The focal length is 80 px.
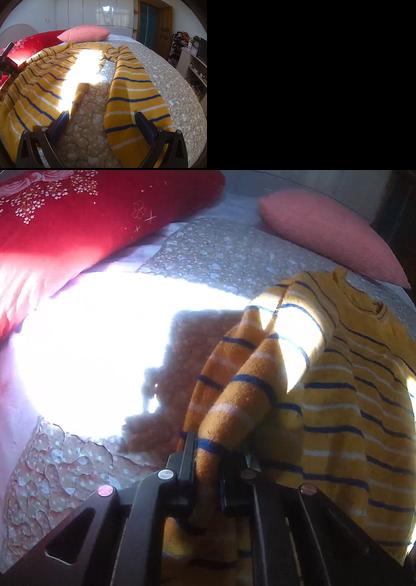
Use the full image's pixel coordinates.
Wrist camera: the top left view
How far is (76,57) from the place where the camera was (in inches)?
9.90

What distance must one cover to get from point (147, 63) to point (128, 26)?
2001 mm

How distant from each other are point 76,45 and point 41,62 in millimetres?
254

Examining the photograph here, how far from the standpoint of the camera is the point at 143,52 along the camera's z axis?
13.64 inches

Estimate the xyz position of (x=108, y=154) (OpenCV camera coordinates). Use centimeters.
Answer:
(0.8, 7.6, 7.0)

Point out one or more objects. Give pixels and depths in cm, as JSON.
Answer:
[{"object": "bed", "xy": [168, 82], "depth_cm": 16.3}, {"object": "striped sweater", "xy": [42, 82], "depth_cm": 13.5}]

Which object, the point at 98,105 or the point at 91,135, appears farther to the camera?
the point at 98,105

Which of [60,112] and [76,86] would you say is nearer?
[60,112]

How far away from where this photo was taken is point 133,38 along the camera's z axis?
6.874 feet

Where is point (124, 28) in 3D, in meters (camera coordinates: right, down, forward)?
(0.559, -1.530, 1.533)

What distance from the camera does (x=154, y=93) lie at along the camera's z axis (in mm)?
124

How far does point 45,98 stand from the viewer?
0.375ft

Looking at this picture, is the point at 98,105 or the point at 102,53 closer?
the point at 98,105

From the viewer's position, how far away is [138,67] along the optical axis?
171 mm

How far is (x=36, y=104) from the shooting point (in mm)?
101

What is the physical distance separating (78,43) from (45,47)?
0.327 m

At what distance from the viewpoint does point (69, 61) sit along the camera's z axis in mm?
216

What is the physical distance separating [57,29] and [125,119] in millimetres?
2682
